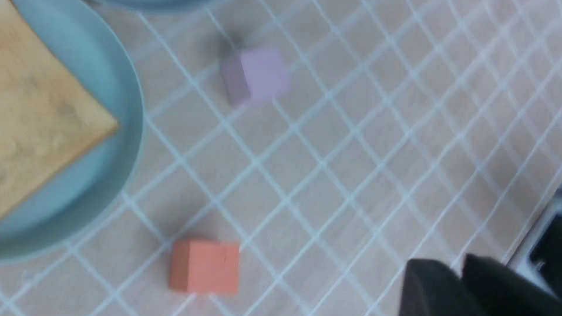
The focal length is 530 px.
> What's the range from the camera to the surface at (254, 32)?
1: 708 mm
2: 430 mm
2
> Tell me if the surface at (191, 123) is farther away than the surface at (438, 184).
1: No
2: Yes
1
> For the surface at (441, 31) and the surface at (202, 199), how much farther from the camera is the first?
1: 161 mm
2: 38 mm
3: 61 mm
4: 99 mm
1
> What distance is the surface at (461, 68) from the camera at?
1: 250 mm
2: 548 mm
3: 114 mm
4: 52 mm
2
> Quick check: how far is the surface at (438, 184) from the surface at (441, 31)?
1: 321 mm
2: 156 mm
3: 659 mm
2
> depth of the surface at (118, 77)
1: 356 mm
2: 510 mm
3: 249 mm
1
